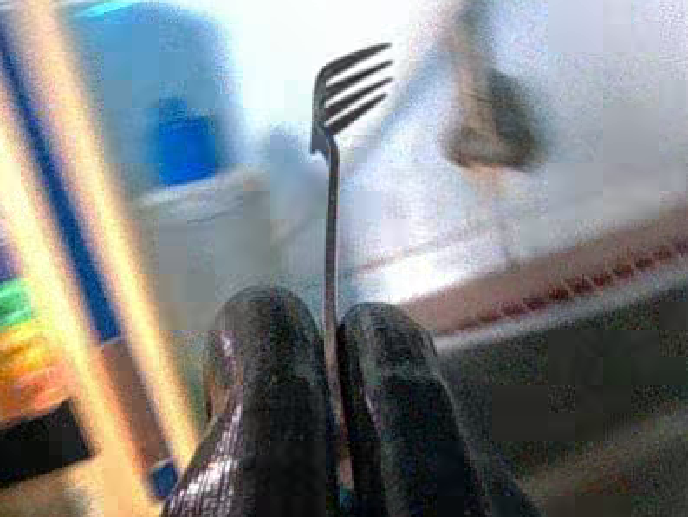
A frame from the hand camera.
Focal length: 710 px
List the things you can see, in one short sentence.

I see a utensil between two black gripper fingers, with a blurry white surface, a blue object, a dark hanging shape and tan and blue strips behind it.

Tell me the distance between the camera and the spot at x=149, y=205. Roughly is fine.

It's about 0.30 metres away.

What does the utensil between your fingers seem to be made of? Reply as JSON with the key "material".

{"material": "metal"}

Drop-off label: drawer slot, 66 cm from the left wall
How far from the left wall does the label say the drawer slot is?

66 cm

State how much farther from the camera the spot at x=392, y=134 is than the spot at x=184, y=165. Roughly is fine.

Roughly 0.22 metres farther from the camera.

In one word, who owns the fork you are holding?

Unknown

